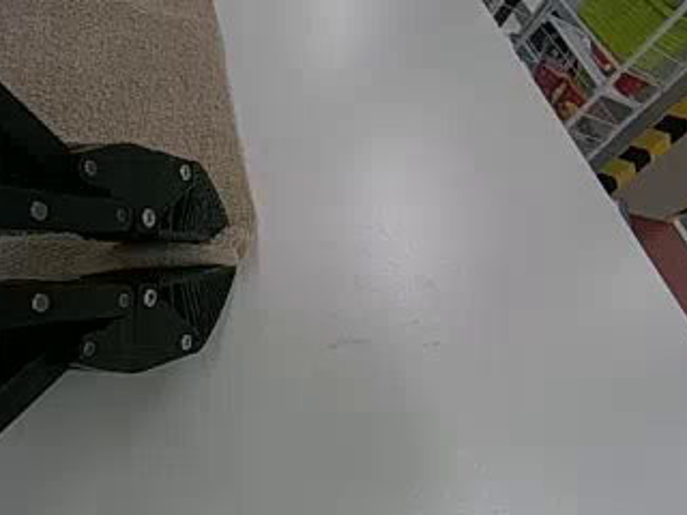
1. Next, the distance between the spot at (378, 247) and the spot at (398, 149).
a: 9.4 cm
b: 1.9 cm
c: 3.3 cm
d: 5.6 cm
a
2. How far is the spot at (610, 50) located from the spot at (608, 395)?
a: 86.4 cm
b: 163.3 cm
b
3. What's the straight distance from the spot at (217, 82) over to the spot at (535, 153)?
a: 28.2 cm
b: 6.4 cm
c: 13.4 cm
a
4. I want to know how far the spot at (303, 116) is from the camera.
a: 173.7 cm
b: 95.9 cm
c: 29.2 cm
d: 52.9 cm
c
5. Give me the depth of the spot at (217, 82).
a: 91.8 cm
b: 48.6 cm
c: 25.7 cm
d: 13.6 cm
c
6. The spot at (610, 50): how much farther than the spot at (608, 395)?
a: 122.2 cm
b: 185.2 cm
a
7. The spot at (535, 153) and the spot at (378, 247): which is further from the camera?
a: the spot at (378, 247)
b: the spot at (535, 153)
b
